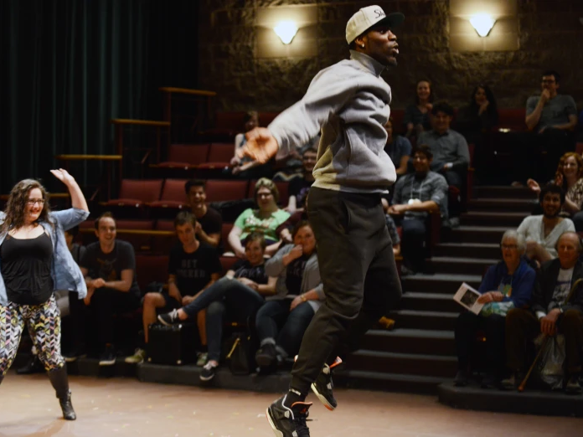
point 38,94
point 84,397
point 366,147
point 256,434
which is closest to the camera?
point 366,147

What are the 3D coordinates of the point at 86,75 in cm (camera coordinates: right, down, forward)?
(-204, -142, 950)

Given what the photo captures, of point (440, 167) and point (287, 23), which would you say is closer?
point (440, 167)

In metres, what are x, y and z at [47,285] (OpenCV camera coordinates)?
(-1.34, 0.37, 5.23)

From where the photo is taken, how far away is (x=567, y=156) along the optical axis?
702 centimetres

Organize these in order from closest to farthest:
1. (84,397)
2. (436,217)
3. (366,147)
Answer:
(366,147), (84,397), (436,217)

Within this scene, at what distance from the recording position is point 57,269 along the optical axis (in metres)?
5.33

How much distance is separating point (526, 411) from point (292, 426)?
2759 mm

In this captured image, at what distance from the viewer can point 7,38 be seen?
845cm

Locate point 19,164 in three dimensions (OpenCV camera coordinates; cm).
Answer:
(-247, -49, 865)

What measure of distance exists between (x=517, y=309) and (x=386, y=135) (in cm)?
282

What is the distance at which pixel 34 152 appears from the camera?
28.9ft

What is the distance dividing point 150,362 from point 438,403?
6.88 feet

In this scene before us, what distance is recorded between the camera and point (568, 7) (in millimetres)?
9971

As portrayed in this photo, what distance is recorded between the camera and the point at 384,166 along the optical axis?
3.28 meters

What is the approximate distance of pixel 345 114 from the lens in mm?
3183

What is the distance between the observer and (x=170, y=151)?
1001 cm

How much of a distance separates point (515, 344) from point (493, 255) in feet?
6.06

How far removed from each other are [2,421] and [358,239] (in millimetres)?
3045

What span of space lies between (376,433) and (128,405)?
5.34ft

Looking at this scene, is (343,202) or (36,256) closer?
(343,202)

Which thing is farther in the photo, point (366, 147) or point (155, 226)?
point (155, 226)

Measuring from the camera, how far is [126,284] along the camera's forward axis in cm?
698
